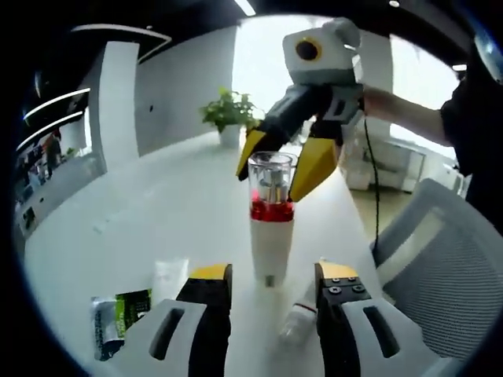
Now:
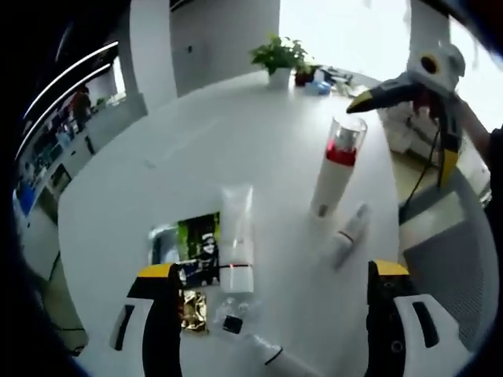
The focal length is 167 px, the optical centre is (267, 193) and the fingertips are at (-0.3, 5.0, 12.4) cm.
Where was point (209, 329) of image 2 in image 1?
out of view
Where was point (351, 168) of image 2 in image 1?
[291, 223]
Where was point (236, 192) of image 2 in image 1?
[171, 266]
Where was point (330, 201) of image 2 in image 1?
[275, 269]
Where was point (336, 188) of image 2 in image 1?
[278, 251]
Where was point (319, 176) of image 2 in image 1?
[252, 241]
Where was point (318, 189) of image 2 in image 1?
[255, 257]
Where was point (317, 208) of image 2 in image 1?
[262, 279]
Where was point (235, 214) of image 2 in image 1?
[166, 292]
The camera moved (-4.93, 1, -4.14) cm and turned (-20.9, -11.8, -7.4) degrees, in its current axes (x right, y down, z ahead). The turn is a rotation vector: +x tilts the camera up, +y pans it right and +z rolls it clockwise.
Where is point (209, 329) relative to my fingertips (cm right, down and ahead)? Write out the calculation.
In image 1: out of view, so can't triangulate
Depth by eye ≈ 14.8 cm
Right of the camera ≈ -7.3 cm
Down from the camera ≈ 17.2 cm
Offset = (right, down, depth) - fingertips = (-7.3, 17.2, 14.8) - (-0.3, 5.0, 12.4) = (-7.0, 12.2, 2.4) cm
Would the fingertips close on that exact spot? no
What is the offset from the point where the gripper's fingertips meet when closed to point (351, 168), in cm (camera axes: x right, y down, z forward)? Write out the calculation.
In image 1: (291, 223)
Lens distortion: too large to triangulate
Depth by eye ≈ 17.1 cm
Right of the camera ≈ 9.6 cm
Down from the camera ≈ -2.8 cm
Offset = (right, down, depth) - fingertips = (9.6, -2.8, 17.1) - (-0.3, 5.0, 12.4) = (9.9, -7.8, 4.7) cm
Would the fingertips close on that exact spot? no
